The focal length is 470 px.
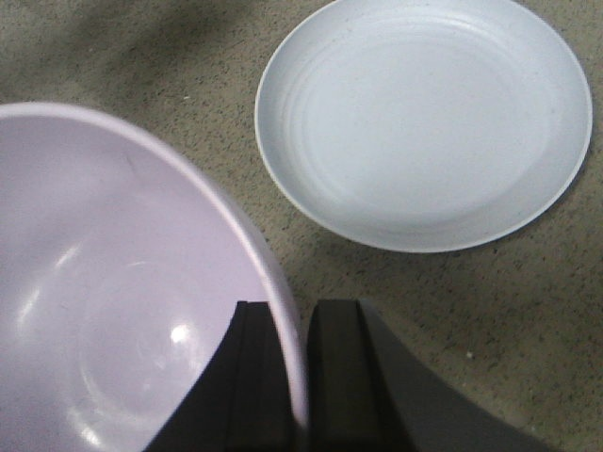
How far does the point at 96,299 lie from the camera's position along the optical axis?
0.529 ft

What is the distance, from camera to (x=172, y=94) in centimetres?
41.2

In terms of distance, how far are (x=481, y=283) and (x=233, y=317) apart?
0.802ft

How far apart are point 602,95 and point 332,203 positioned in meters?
0.22

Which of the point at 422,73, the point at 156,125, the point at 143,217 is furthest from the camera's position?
the point at 156,125

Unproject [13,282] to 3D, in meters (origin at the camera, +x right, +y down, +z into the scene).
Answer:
(-0.094, 0.023, 0.156)

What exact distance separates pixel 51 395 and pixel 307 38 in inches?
12.30

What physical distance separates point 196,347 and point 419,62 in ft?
1.00

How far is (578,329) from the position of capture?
0.944 feet

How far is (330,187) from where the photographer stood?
1.094 feet

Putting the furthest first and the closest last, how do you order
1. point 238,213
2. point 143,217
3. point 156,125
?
point 156,125 > point 143,217 > point 238,213

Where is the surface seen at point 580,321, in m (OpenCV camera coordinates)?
(0.172, 0.067, 0.290)

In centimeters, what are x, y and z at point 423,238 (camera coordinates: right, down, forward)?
(8.0, 1.8, 30.5)

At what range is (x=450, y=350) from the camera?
29.0cm

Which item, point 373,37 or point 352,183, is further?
point 373,37

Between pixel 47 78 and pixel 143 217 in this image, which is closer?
pixel 143 217

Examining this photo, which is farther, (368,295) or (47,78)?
(47,78)

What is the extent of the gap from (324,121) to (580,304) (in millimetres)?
214

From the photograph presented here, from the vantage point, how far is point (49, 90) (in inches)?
16.95

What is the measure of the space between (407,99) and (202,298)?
0.874 ft

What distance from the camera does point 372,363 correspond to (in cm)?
8.8

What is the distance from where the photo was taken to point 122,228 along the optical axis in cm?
15.3

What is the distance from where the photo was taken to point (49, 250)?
156 mm
